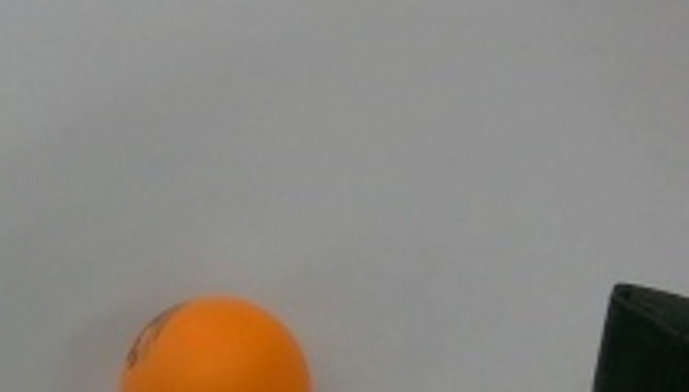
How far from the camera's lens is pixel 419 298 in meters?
0.196

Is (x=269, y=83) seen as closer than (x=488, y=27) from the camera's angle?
Yes

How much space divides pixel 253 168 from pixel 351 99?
4.5cm

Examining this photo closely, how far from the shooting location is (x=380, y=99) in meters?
0.238

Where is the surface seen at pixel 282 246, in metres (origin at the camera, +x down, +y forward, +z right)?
(0.014, 0.195, -0.017)

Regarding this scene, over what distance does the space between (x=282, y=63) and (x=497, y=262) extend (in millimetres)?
92

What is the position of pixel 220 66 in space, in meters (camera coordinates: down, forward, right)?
(-0.041, 0.229, -0.040)

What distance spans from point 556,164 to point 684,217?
1.60 inches

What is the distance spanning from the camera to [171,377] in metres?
0.127

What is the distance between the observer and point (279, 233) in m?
0.197

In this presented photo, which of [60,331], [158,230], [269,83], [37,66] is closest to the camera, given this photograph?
[60,331]

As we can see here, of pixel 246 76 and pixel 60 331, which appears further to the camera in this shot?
pixel 246 76

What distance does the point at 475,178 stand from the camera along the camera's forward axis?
0.228m

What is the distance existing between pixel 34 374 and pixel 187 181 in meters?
0.070

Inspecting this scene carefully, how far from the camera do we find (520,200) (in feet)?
0.743

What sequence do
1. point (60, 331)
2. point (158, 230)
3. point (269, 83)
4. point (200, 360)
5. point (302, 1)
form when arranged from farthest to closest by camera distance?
point (302, 1) > point (269, 83) > point (158, 230) > point (60, 331) > point (200, 360)

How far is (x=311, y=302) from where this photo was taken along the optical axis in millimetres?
187

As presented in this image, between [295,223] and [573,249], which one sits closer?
[295,223]

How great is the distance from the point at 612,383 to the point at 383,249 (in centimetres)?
12.2

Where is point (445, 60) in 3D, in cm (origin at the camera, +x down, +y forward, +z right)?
(-4.5, 25.6, 3.2)

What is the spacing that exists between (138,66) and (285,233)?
0.242 ft

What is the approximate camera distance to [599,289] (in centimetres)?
21.4

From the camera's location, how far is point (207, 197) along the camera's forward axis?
0.198 metres
